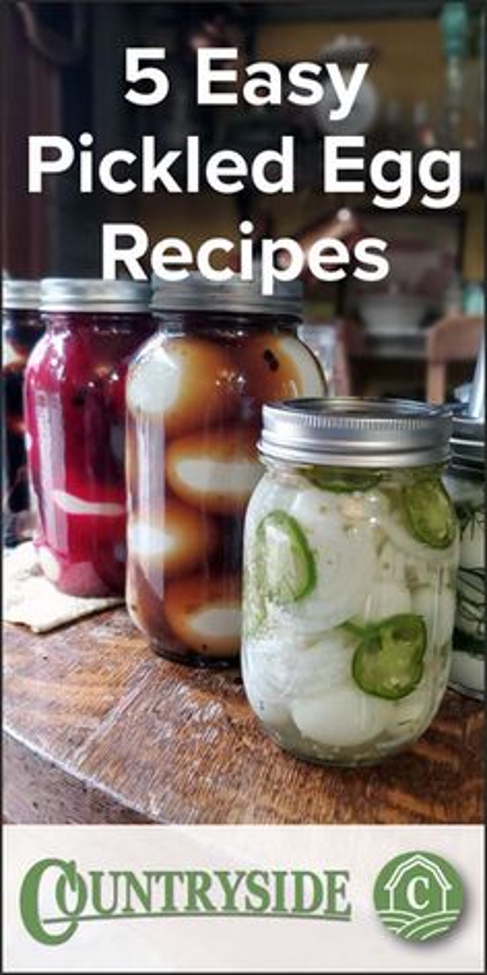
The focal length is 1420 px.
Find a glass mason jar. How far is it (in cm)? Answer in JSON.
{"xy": [203, 455], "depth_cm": 61.5}
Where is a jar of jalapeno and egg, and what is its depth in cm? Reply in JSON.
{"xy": [349, 577], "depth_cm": 53.4}
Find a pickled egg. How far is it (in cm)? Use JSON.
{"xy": [184, 385], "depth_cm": 61.2}
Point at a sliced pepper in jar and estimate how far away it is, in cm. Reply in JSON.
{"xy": [283, 558], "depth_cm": 54.3}
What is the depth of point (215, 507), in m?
0.618
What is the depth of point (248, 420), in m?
0.612
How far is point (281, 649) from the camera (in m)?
0.550
